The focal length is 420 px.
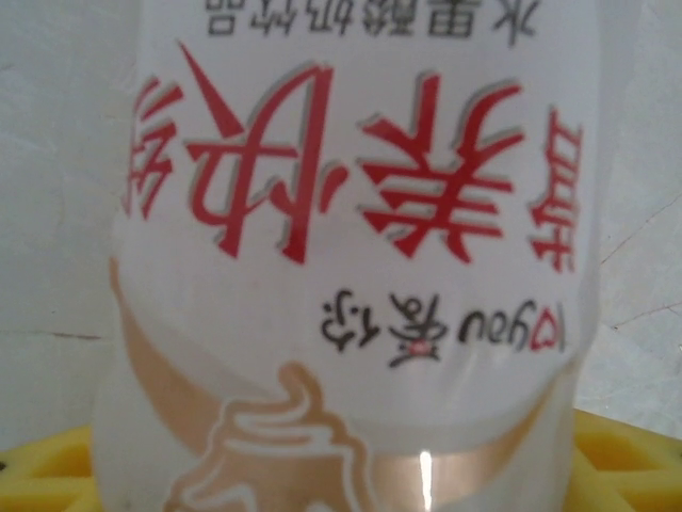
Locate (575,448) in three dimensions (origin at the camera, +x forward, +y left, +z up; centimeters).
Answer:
(6.7, -3.9, -3.1)

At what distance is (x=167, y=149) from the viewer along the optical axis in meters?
0.060

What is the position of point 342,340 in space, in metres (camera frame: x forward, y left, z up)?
(0.052, -0.001, -0.010)

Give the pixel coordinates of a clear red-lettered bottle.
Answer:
[352, 268]

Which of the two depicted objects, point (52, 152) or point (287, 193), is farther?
point (52, 152)

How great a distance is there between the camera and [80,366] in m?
0.093

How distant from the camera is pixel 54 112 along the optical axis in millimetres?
92

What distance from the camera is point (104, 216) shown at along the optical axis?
0.094 m

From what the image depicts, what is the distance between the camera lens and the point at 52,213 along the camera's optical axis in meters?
0.092

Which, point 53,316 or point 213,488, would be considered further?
point 53,316

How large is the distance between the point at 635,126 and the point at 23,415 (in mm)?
164

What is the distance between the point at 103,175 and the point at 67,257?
2.0 cm

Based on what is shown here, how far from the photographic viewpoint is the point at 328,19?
2.31 inches

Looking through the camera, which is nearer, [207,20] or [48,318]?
[207,20]

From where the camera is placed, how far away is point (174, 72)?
0.061 m

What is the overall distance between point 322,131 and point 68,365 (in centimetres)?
8.0

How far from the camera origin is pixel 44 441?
6.9 cm

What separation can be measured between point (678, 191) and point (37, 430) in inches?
6.63
